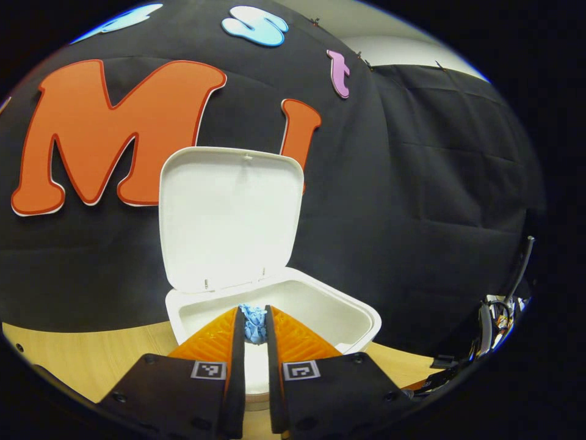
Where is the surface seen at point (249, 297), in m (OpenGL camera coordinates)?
(-0.058, -0.124, -0.250)

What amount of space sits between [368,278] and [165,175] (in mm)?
799

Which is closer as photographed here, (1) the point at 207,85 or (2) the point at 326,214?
(1) the point at 207,85

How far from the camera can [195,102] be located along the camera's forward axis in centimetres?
25.2

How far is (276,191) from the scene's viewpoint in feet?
0.874

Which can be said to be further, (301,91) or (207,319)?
(301,91)

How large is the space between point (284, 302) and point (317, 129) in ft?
1.770

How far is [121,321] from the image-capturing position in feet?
0.804

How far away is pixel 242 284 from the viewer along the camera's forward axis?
257 millimetres

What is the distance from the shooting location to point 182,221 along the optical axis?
0.192 metres

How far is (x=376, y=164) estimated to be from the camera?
695 mm

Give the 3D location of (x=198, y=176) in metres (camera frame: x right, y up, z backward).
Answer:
(-0.102, 0.055, -0.191)

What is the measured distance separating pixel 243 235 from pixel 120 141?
0.831 feet

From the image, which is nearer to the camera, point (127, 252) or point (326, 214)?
point (127, 252)

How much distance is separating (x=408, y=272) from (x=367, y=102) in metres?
0.809

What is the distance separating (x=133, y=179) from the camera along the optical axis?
0.729ft

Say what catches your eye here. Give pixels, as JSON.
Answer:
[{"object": "white desktop bin", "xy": [346, 318]}]

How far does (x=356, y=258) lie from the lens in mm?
734
